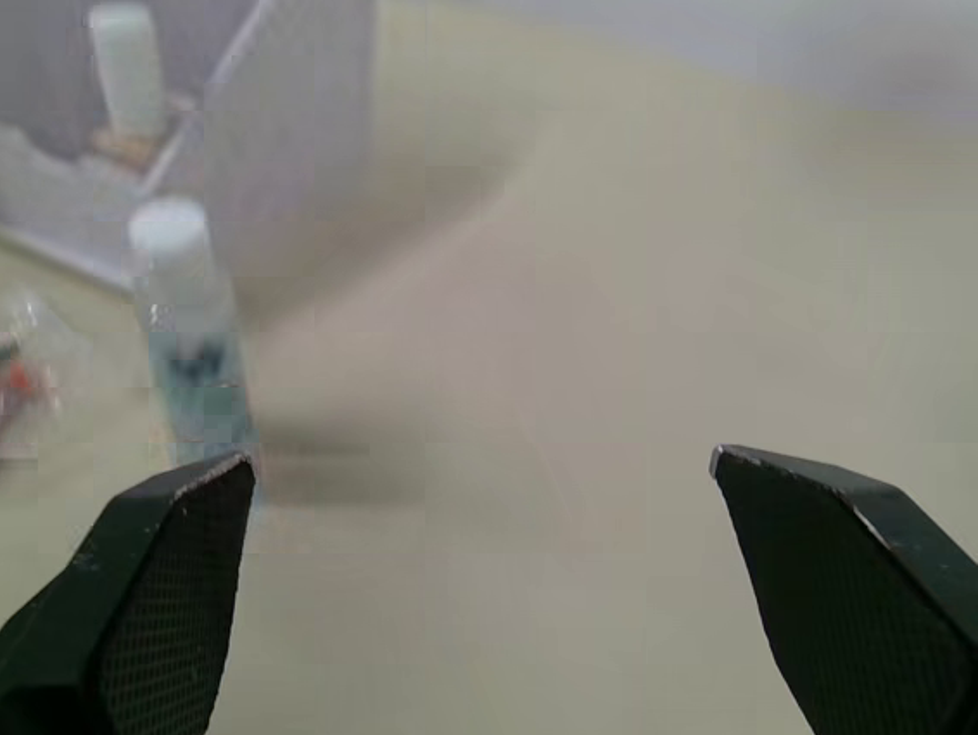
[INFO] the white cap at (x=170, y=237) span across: 2.1 cm
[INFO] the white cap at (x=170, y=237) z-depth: 18.7 cm
